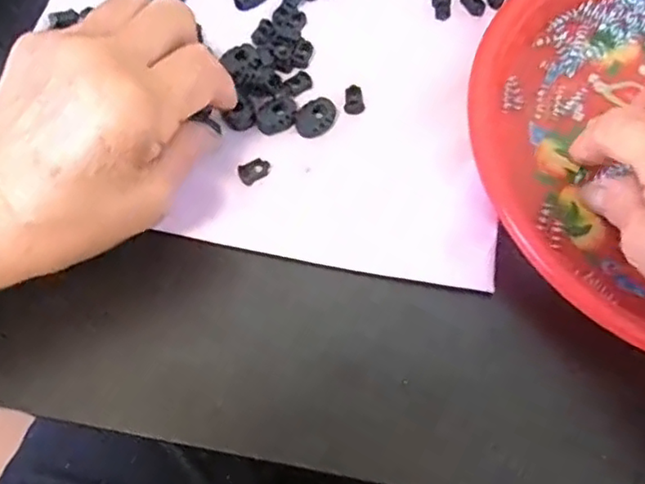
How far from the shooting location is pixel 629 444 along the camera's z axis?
0.45 metres

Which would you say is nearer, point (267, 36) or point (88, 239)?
point (88, 239)

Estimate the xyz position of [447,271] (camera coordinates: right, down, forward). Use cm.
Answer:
(5.8, 1.3, 29.5)

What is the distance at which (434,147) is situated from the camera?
0.33 m

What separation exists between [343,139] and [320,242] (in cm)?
5.9

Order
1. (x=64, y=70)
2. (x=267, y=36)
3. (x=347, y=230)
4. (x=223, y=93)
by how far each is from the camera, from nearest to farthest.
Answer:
(x=64, y=70)
(x=223, y=93)
(x=347, y=230)
(x=267, y=36)

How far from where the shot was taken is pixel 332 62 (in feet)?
1.14

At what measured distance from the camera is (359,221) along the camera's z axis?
12.19 inches

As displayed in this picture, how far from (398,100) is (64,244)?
7.33 inches

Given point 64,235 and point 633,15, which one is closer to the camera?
point 64,235

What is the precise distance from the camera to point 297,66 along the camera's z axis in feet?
1.13

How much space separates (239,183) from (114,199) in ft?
0.28

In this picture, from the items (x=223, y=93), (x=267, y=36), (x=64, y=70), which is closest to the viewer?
(x=64, y=70)

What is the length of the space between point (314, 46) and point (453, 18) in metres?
0.08

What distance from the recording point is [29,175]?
0.745 ft

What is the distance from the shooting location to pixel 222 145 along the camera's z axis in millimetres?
324

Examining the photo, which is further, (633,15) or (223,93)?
(633,15)

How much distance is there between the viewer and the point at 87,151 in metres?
0.22

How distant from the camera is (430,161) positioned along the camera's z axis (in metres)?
0.32

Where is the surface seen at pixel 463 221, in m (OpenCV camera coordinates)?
(0.068, -0.010, 0.305)

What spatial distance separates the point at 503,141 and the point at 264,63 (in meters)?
0.13

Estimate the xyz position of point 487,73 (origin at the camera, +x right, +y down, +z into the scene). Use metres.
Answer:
(0.082, -0.084, 0.315)
